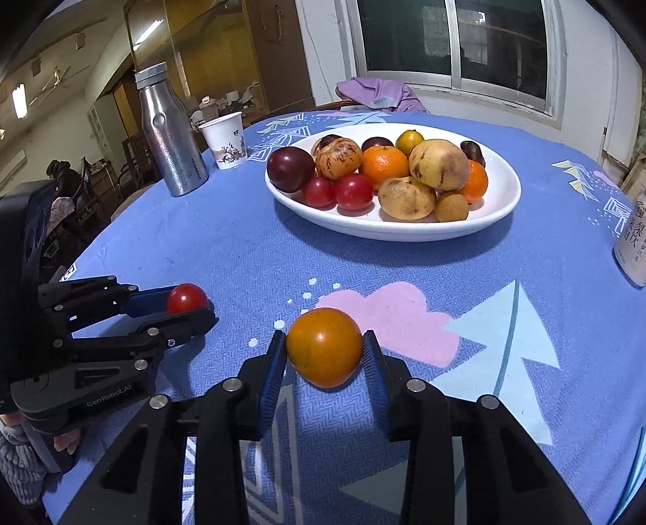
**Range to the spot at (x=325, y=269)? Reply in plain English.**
Measured from the camera, the spot at (x=325, y=269) is 18.3 cm away.

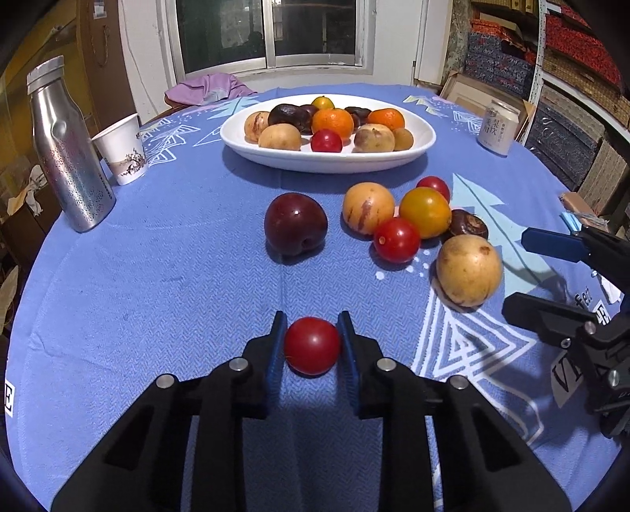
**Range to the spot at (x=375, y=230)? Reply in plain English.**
Measured from the camera, the spot at (x=375, y=230) is 15.3 cm away.

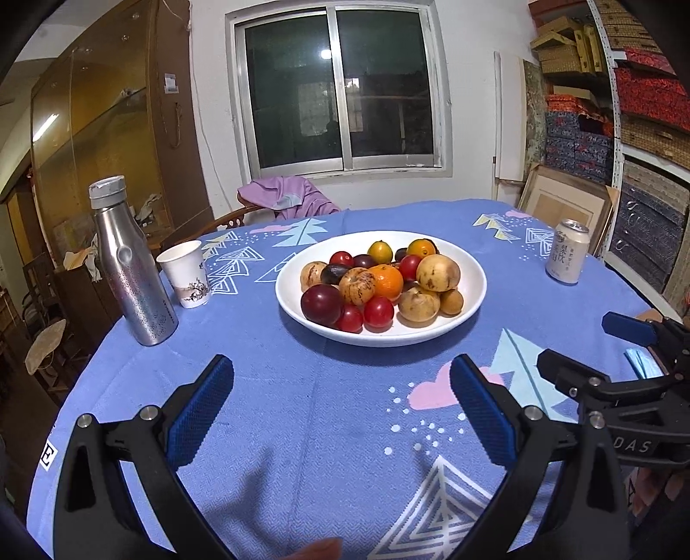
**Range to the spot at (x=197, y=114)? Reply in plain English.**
Measured from the camera, the spot at (x=197, y=114) is 108.4 cm away.

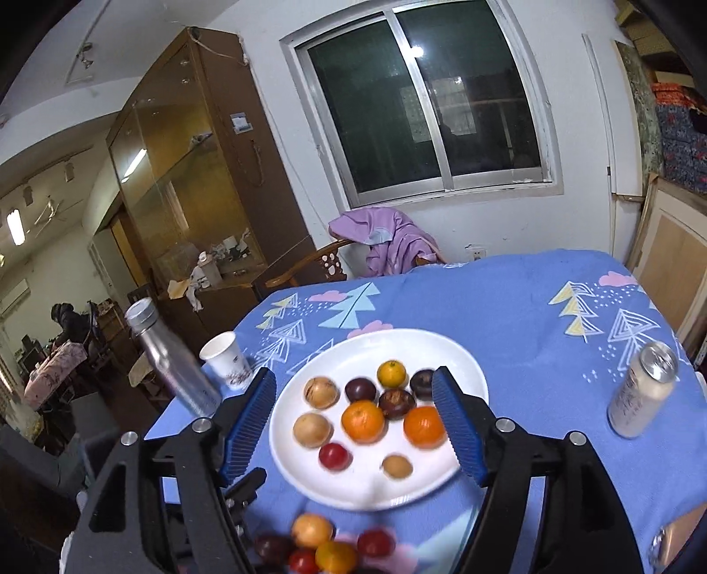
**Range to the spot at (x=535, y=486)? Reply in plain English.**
Measured from the camera, the spot at (x=535, y=486) is 17.0 cm away.

